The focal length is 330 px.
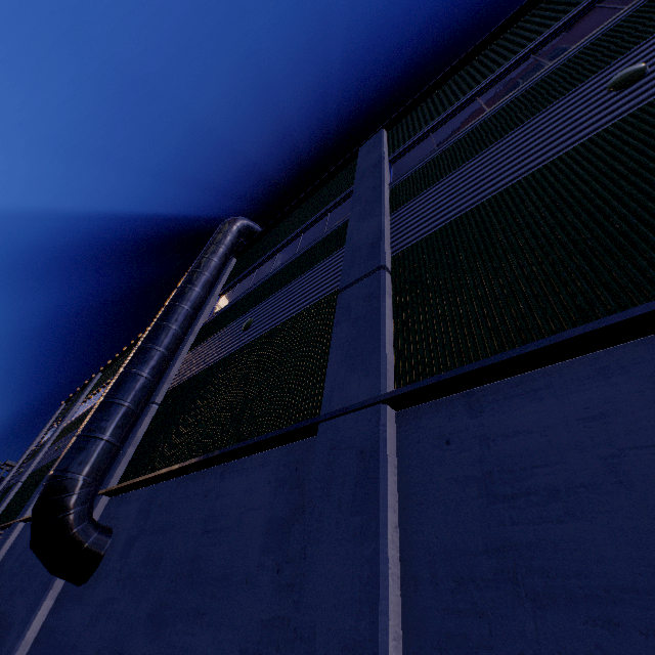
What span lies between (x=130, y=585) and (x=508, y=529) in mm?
5727

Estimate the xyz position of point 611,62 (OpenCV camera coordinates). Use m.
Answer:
(4.08, -3.80, 4.71)

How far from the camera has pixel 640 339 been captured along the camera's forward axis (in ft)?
8.04

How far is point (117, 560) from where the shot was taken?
5816 millimetres

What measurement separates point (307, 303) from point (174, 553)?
15.4 feet

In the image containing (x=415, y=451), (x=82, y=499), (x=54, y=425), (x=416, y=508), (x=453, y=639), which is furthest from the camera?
(x=54, y=425)

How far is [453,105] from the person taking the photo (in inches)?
312

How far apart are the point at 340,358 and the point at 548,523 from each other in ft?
9.20

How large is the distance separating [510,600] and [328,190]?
11.2m

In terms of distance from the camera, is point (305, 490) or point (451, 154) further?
point (451, 154)

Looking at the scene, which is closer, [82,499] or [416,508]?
[416,508]

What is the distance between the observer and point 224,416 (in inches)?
249

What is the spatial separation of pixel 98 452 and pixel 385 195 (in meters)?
8.13

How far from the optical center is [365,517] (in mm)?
2854

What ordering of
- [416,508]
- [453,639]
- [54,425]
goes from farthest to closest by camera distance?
[54,425], [416,508], [453,639]

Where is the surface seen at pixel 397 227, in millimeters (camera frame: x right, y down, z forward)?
(1314, -1870, 6137)

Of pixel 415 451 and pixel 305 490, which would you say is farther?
pixel 305 490

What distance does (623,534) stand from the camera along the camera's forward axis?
1.92m

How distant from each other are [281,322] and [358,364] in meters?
3.34

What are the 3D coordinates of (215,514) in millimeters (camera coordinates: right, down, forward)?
(-1603, 2671, 4684)

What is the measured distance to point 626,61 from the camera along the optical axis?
14.7ft

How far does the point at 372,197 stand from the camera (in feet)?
24.2

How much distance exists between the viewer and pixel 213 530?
4.50 m
